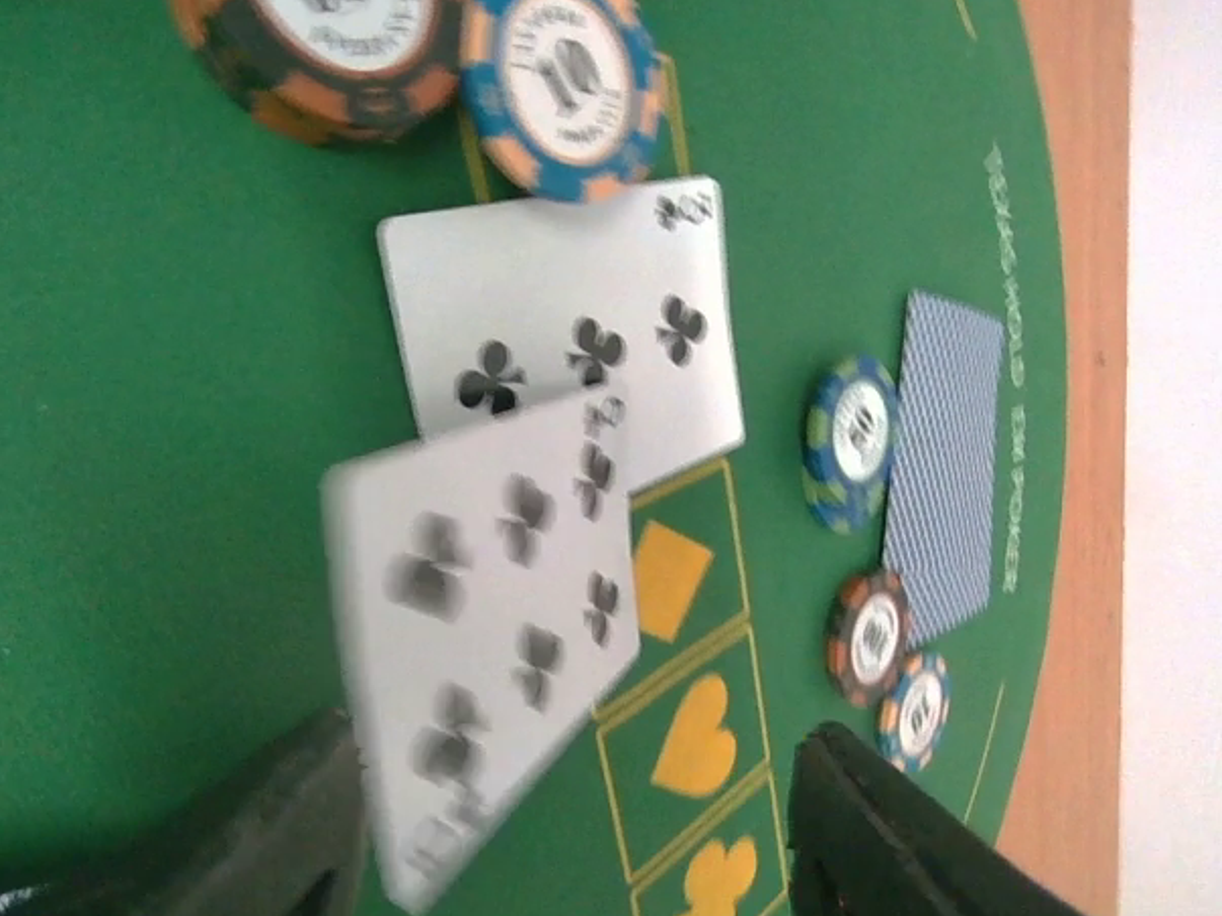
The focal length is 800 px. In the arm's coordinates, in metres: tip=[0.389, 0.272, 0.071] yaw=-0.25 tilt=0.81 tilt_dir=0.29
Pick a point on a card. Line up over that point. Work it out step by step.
Card: pixel (527, 302)
Where the gripper would land: (479, 709)
Offset right in the picture: about 0.030 m
Offset up in the picture: about 0.063 m
Picture right, in the arm's axes = (cos(yaw), sin(yaw)) = (cos(-0.25), sin(-0.25)) = (0.969, -0.247)
Picture up, in the arm's axes = (-sin(yaw), cos(yaw)) = (0.247, 0.969)
Move = offset right * picture right + offset up * picture up = 0.030 * (0.969, -0.247) + 0.063 * (0.247, 0.969) = (0.045, 0.054) m
New position = tip + move = (0.389, 0.272) + (0.045, 0.054) = (0.434, 0.326) m
Length of the move = sqrt(0.045^2 + 0.054^2) = 0.070 m
Lined up to begin with (within 0.02 m)? 0.070 >= 0.02, so no
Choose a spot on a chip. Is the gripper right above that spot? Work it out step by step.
Chip: pixel (564, 94)
Where the gripper would land: (479, 709)
Offset right in the picture: about 0.024 m
Offset up in the picture: about 0.095 m
Picture right, in the arm's axes = (cos(yaw), sin(yaw)) = (cos(-0.25), sin(-0.25)) = (0.969, -0.247)
Picture up, in the arm's axes = (-sin(yaw), cos(yaw)) = (0.247, 0.969)
Move = offset right * picture right + offset up * picture up = 0.024 * (0.969, -0.247) + 0.095 * (0.247, 0.969) = (0.047, 0.086) m
New position = tip + move = (0.389, 0.272) + (0.047, 0.086) = (0.436, 0.358) m
Length of the move = sqrt(0.047^2 + 0.086^2) = 0.098 m
Lined up (within 0.02 m)? 0.098 >= 0.02, so no
